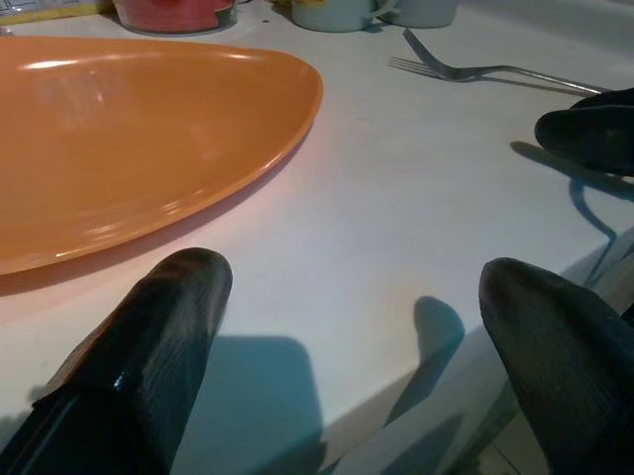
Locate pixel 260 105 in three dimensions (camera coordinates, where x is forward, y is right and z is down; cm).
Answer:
(22.4, -3.3, -7.3)

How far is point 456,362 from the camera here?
13.1 cm

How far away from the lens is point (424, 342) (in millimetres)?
122

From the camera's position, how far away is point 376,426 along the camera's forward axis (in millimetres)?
122

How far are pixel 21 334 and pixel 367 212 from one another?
4.99 inches

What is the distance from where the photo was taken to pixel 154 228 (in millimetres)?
131

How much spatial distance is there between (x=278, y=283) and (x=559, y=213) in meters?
0.13

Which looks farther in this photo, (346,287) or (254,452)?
(346,287)

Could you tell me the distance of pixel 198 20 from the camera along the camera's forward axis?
0.35 metres

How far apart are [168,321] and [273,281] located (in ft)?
0.23

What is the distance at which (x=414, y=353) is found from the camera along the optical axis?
0.392 ft

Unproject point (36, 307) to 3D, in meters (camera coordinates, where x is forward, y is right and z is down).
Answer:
(0.126, -0.089, 0.023)

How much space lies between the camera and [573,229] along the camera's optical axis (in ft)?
0.55

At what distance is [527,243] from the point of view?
159 millimetres

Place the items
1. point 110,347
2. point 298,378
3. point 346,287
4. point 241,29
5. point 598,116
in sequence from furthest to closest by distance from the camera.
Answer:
point 241,29 → point 598,116 → point 346,287 → point 298,378 → point 110,347

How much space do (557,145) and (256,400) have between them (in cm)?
18.9

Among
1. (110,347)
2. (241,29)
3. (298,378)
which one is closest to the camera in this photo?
(110,347)

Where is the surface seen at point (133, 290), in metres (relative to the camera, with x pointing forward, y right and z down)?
(0.076, -0.035, 0.010)

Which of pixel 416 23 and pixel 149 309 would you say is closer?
pixel 149 309

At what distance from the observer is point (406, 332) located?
125mm

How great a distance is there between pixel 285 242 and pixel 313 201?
0.03m

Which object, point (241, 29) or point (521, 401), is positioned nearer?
point (521, 401)

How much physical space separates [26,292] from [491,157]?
0.21 m
